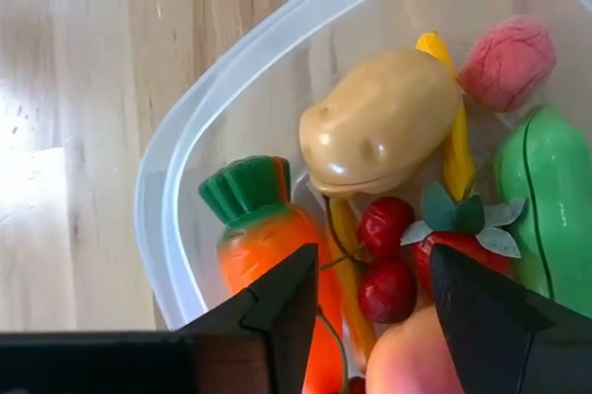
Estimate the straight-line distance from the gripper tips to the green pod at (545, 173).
60 millimetres

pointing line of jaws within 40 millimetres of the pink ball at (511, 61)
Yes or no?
no

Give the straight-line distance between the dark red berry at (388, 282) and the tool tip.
20 millimetres

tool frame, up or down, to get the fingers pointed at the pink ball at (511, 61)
up

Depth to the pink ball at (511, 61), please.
120 millimetres

